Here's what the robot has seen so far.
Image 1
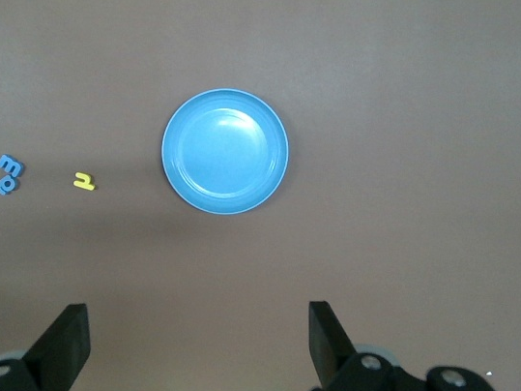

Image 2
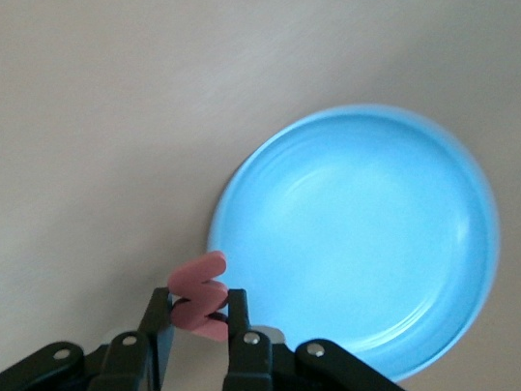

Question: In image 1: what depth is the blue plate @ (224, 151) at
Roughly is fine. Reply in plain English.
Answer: In camera coordinates, the blue plate @ (224, 151) has a depth of 0.60 m.

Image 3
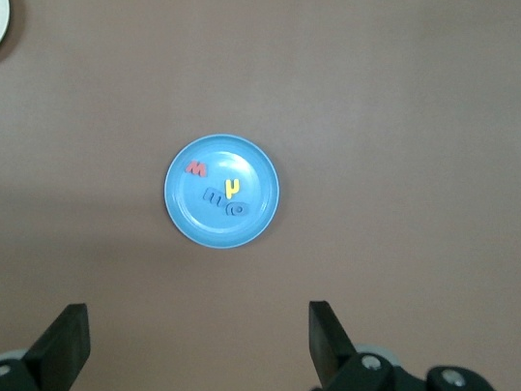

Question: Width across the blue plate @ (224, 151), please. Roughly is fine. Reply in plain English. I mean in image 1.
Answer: The blue plate @ (224, 151) is approximately 0.20 m in width.

